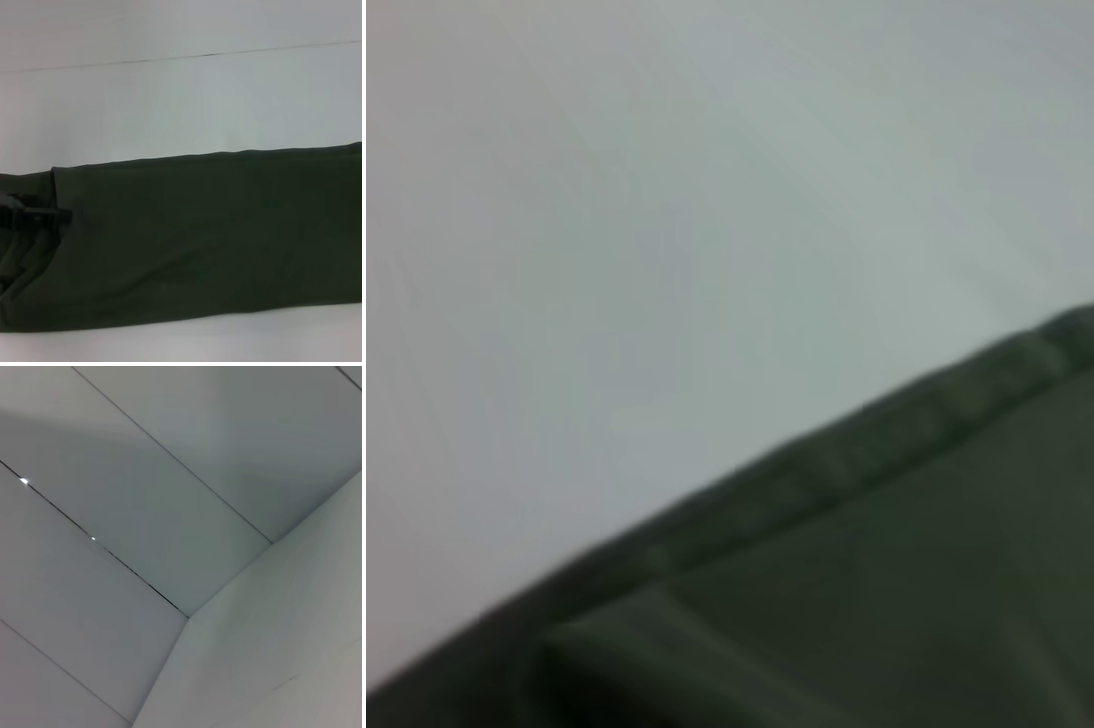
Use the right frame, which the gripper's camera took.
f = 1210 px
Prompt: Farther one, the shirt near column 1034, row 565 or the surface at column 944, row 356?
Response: surface at column 944, row 356

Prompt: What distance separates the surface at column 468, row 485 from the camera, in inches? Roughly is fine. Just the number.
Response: 11

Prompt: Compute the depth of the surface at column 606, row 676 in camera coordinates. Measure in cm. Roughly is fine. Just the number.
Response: 22

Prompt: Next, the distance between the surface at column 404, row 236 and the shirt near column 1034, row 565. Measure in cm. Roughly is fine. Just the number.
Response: 19

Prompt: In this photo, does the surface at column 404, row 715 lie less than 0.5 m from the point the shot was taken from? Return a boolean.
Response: True

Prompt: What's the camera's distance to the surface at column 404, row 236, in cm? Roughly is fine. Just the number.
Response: 32

